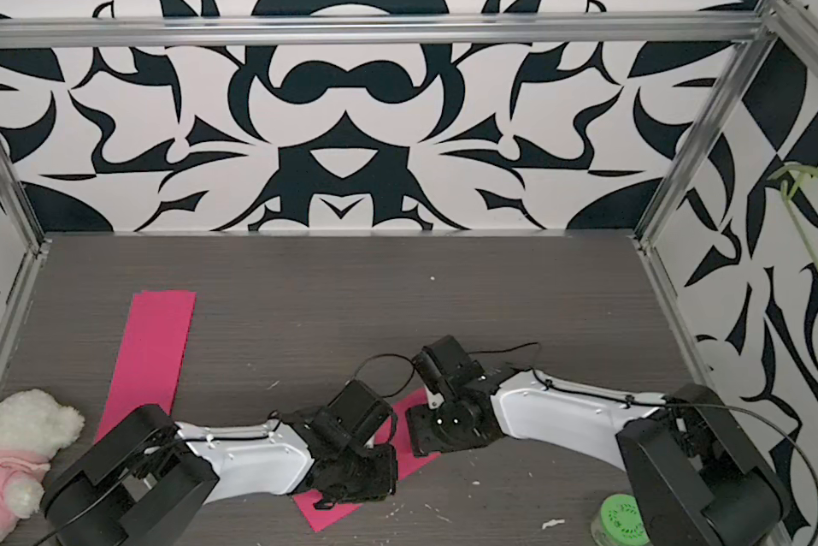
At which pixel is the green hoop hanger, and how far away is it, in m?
(783, 175), 0.909 m
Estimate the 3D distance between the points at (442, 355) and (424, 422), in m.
0.134
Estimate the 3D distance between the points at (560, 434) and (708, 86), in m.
0.747
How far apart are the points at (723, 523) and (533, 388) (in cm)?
20.6
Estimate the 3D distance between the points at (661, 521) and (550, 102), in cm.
75.2
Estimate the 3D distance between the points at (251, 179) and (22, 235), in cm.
45.4
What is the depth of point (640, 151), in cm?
113.7
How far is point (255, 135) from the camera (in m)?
1.105
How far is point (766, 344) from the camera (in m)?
0.960
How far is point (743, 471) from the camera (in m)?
0.505
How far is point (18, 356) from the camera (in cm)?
106.8
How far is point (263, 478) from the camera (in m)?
0.614
